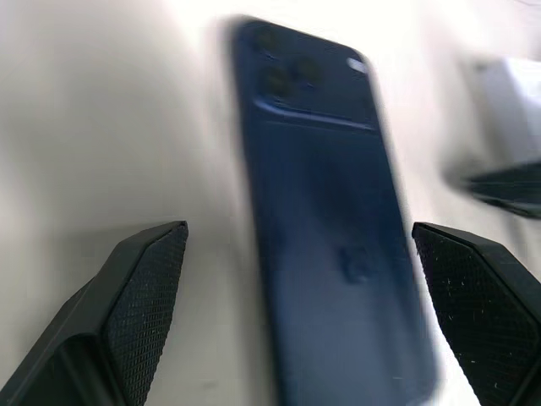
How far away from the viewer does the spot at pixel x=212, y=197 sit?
Estimated at 114 millimetres.
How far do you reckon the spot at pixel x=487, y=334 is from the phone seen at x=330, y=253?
It's about 56 millimetres.
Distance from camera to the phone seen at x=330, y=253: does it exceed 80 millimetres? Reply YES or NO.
YES
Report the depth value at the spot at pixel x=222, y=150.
121 millimetres or so.
